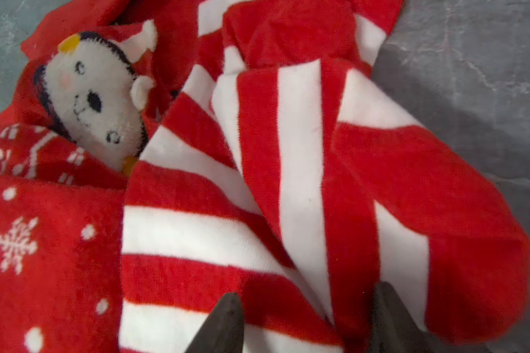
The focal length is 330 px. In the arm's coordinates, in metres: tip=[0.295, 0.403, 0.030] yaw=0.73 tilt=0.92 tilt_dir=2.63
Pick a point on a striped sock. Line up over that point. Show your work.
Striped sock: pixel (297, 151)
Spot straight below the gripper: (303, 318)
Offset right in the picture ≈ 0.002 m
Offset up in the picture ≈ 0.045 m
Picture right, in the arm's axes = (cos(yaw), sin(yaw)) = (cos(0.73), sin(0.73)) = (0.745, 0.667)
Picture up, in the arm's axes = (-sin(yaw), cos(yaw)) = (-0.667, 0.745)
Move = offset right · picture right + offset up · picture up = 0.002 · (0.745, 0.667) + 0.045 · (-0.667, 0.745) = (-0.029, 0.035) m
Target = tip + move = (0.295, 0.403) + (-0.029, 0.035) = (0.266, 0.438) m
Distance to move = √((-0.029)² + 0.035²) = 0.045 m
Lined up to begin with (within 0.02 m)? 0.045 ≥ 0.02, so no
